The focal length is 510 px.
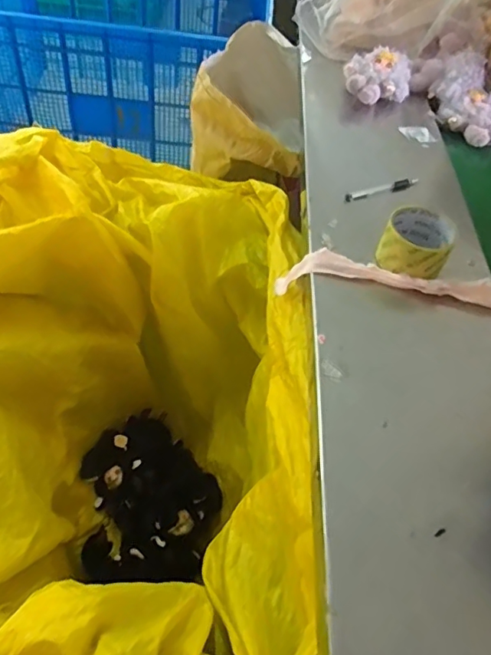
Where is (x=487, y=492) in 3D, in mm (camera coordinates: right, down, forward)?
(220, 149, 494)

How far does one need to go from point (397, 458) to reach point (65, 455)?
1.800ft

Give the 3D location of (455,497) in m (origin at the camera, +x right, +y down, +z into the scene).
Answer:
(0.189, 0.153, 0.489)

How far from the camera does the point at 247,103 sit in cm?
131.4

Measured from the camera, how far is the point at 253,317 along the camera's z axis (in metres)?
0.906

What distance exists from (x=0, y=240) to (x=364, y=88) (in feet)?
2.170

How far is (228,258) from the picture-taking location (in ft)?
2.859

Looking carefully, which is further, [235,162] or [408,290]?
[235,162]

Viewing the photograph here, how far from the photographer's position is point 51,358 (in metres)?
0.775

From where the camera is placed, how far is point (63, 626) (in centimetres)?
50.5

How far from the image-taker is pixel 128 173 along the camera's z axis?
3.349 feet

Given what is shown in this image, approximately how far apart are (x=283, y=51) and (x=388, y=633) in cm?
122.4

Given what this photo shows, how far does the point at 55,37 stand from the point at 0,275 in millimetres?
1135

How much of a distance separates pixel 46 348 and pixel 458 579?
607mm

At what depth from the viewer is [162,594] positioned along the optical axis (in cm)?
59.3

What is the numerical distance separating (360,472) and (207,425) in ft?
1.672

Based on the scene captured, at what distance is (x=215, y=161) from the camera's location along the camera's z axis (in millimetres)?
1087

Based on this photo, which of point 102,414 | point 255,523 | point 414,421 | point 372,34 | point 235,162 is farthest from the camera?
point 235,162

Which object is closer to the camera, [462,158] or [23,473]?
[23,473]

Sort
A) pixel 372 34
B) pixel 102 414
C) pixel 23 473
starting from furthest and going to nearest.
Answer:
pixel 372 34 > pixel 102 414 > pixel 23 473

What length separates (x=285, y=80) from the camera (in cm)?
127.3

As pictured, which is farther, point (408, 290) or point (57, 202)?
point (57, 202)

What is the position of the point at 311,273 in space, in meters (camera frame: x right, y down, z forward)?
(0.082, -0.069, 0.650)
